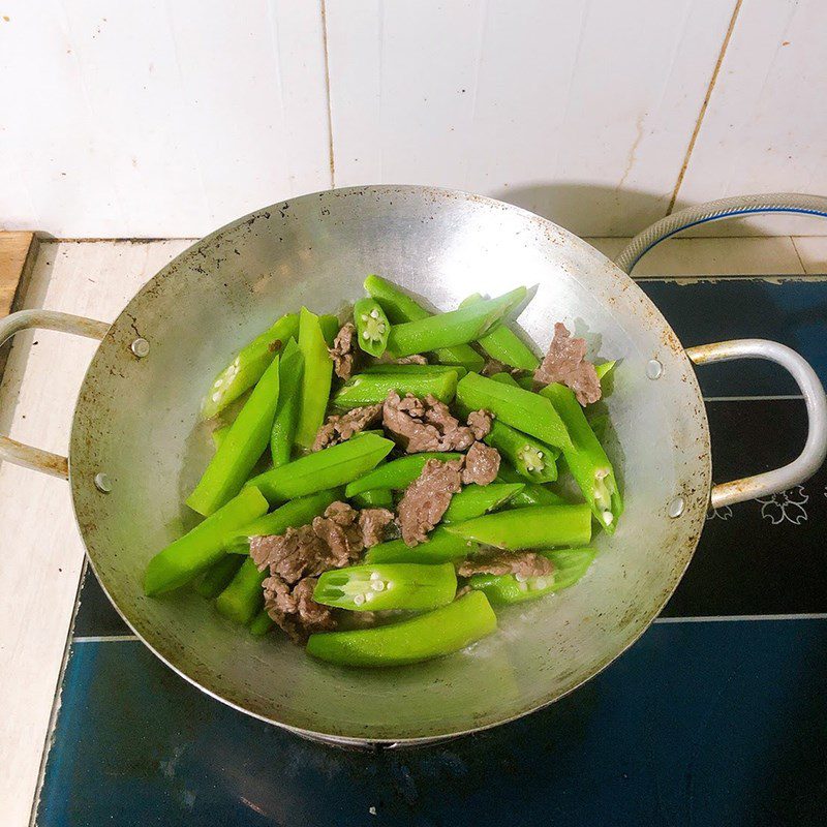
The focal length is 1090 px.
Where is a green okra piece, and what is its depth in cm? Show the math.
Location: (410, 635)
Edge pixels: (309, 653), (495, 616)
Span in pixels = sqrt((495 - 309)**2 + (653 - 616)**2) = 190 px
Real span ~ 8.6 cm
Distance from the camera = focal length * real span / span in pixels = 1090 * 8.6 / 190 = 49.3 cm
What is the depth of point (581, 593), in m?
0.511
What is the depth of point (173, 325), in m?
0.546
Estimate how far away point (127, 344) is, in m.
0.519
